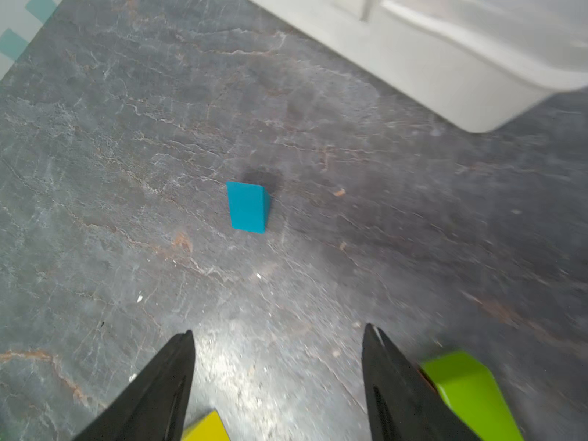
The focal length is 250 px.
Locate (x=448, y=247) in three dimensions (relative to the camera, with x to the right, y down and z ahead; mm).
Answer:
(110, 18, 190)

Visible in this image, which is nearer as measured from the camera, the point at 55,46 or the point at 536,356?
the point at 536,356

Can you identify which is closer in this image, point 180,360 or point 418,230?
point 180,360

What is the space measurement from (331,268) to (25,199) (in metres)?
0.31

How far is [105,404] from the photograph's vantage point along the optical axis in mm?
193

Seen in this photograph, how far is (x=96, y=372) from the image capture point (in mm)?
197

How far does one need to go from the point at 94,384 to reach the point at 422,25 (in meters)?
0.35

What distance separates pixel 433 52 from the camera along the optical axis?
0.17 m

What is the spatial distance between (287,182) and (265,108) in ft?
0.22

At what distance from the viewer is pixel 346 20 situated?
18.3 cm

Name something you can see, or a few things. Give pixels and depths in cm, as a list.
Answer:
- blue wedge (247, 207): 18.9 cm
- green bar (473, 389): 15.2 cm

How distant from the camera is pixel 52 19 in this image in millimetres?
256

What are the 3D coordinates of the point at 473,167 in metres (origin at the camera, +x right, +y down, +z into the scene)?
(0.132, -0.037, 0.197)

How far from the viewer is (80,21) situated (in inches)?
9.89

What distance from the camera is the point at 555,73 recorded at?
133mm

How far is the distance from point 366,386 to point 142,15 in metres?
0.35

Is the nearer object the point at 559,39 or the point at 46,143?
the point at 559,39

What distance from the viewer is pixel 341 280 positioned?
193mm
